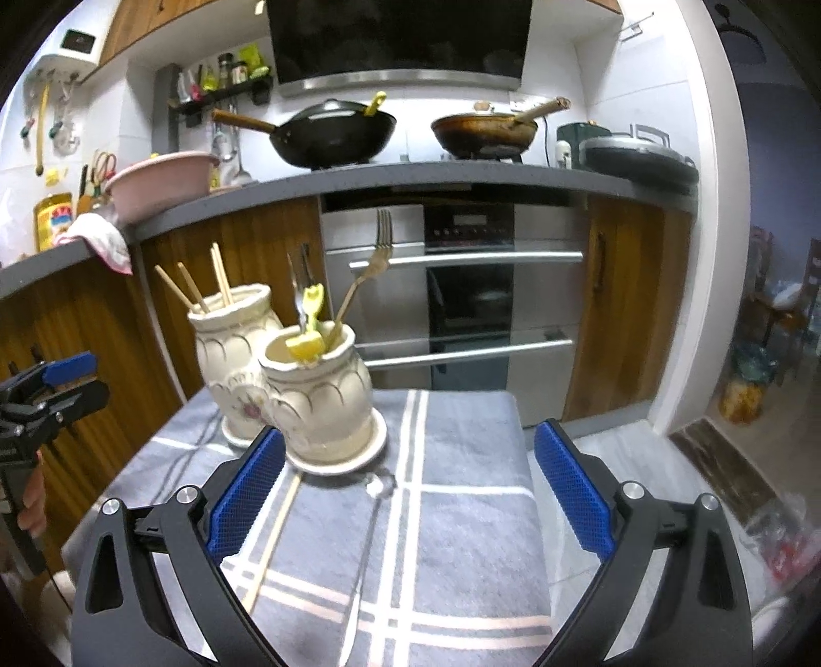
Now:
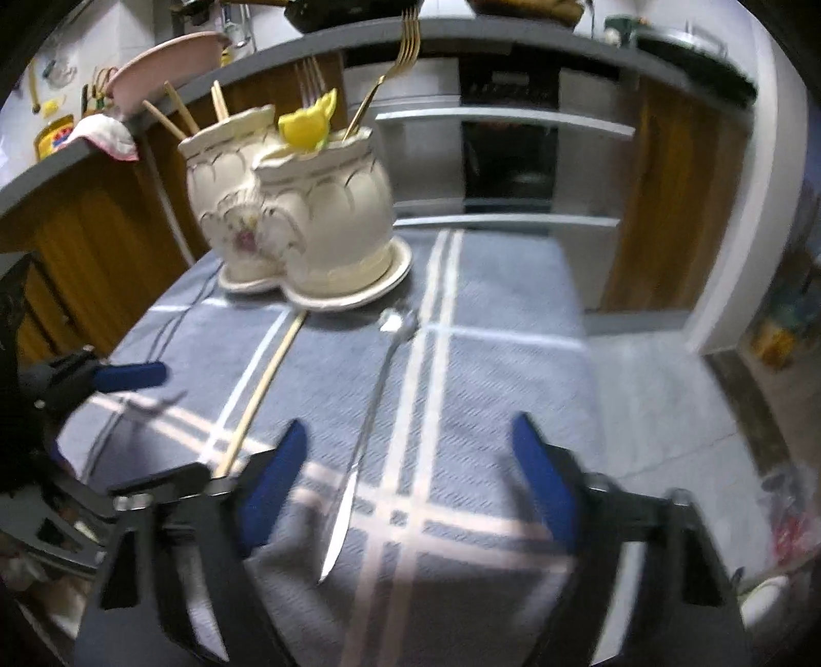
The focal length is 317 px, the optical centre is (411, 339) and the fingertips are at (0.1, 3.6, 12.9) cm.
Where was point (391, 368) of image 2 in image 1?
[377, 520]
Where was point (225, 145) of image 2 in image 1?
[232, 329]
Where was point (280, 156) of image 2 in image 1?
[285, 361]
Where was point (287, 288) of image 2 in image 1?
[287, 451]
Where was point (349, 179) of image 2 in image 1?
[340, 380]
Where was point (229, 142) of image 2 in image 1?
[235, 327]
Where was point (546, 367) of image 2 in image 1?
[495, 511]
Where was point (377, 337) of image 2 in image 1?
[364, 495]
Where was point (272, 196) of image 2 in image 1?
[279, 390]
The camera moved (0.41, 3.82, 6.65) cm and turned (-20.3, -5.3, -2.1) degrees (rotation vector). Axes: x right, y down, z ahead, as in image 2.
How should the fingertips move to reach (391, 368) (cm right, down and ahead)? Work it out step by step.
Match in image 1: (377, 520)
Lens distortion: too large to triangulate
Depth ≈ 18.7 cm
Right of the camera = (x - centre x) · depth / focal length = (391 - 411) · 18.7 / 317 = -1.2 cm
Down from the camera = (y - centre y) · depth / focal length = (368 - 339) · 18.7 / 317 = 1.7 cm
From the fingertips = (right, down, depth) - fingertips = (-1.2, 1.7, 18.7) - (0.1, 3.6, 12.9) = (-1.3, -1.9, 5.8) cm
Would closing now pinch that exact spot? no
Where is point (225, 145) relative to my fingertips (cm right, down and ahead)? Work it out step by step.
Match in image 1: (232, 329)
Lens distortion: too large to triangulate
Depth ≈ 15.9 cm
Right of the camera ≈ -12.8 cm
Down from the camera ≈ -13.3 cm
From the fingertips = (right, down, depth) - fingertips = (-12.8, -13.3, 15.9) - (0.1, 3.6, 12.9) = (-12.9, -16.9, 3.0) cm
Would closing now pinch that exact spot? no
